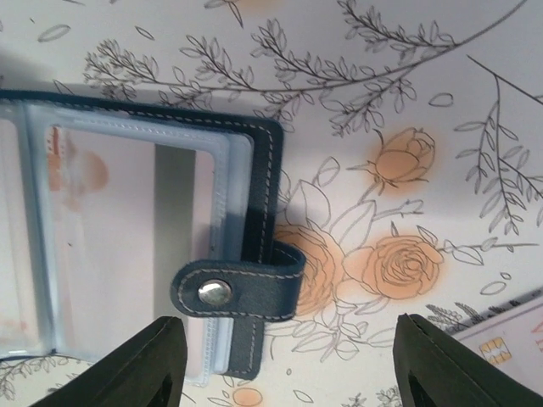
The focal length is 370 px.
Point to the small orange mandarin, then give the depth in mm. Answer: I can't see the small orange mandarin here.
